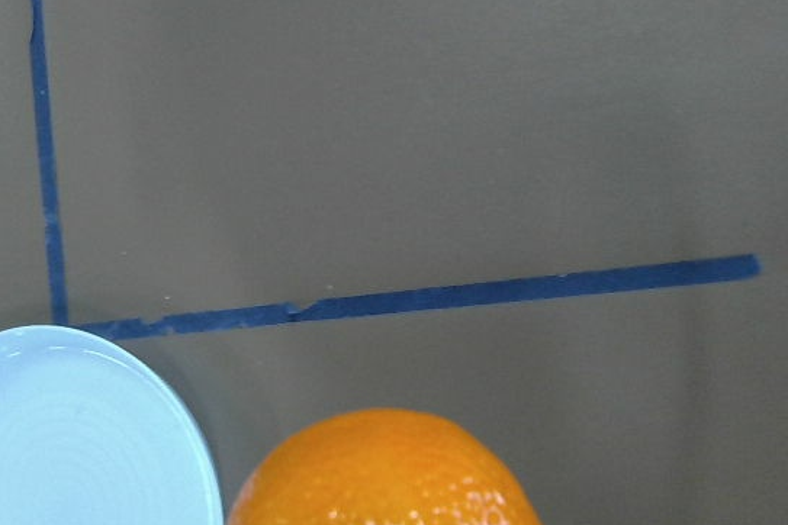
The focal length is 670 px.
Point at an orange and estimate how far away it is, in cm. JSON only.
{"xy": [379, 479], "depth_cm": 13.4}
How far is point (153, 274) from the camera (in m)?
0.341
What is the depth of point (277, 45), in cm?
33.2
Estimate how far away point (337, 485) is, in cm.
13.5
